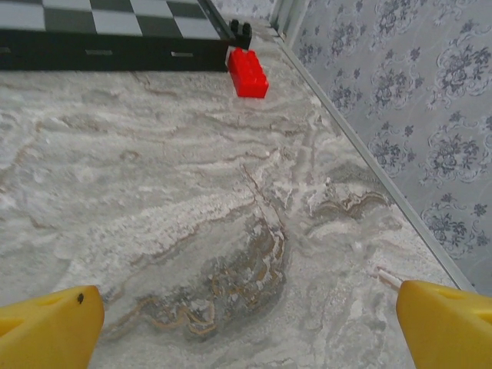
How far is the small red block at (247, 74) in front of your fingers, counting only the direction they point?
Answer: ~28.1 cm
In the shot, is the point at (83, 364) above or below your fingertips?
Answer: below
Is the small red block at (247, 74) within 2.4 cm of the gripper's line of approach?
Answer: no
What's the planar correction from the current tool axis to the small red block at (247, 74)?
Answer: right: 0.1 cm, up: 4.1 cm
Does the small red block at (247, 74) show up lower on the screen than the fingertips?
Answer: no
